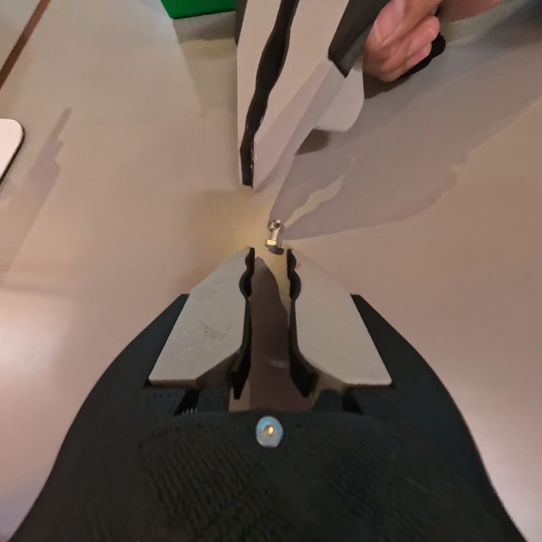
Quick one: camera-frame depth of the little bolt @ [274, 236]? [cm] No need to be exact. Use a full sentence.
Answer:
The z-distance from the camera to the little bolt @ [274, 236] is 16 cm.
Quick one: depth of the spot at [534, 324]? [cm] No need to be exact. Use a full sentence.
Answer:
The z-distance from the camera to the spot at [534, 324] is 12 cm.
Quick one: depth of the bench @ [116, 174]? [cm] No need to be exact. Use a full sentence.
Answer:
The z-distance from the camera to the bench @ [116, 174] is 20 cm.
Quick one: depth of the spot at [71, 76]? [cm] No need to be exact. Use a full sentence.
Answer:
The z-distance from the camera to the spot at [71, 76] is 25 cm.
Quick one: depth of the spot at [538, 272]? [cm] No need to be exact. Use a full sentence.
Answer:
The z-distance from the camera to the spot at [538, 272] is 13 cm.
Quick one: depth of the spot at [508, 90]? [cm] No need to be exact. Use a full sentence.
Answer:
The z-distance from the camera to the spot at [508, 90] is 16 cm.
